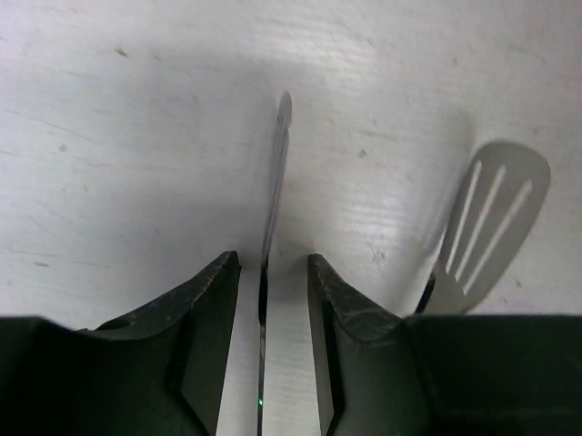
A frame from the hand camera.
**Question:** Need the closer of the surface at <414, 419> and the surface at <50, 26> to the camera.
**Answer:** the surface at <414, 419>

**Question:** i need the depth for the surface at <77, 157>
(in centimetres)
**Answer:** 14 cm

**Question:** How far is the surface at <284, 101> from me, looking through this camera in centimetres?
**Answer:** 13 cm

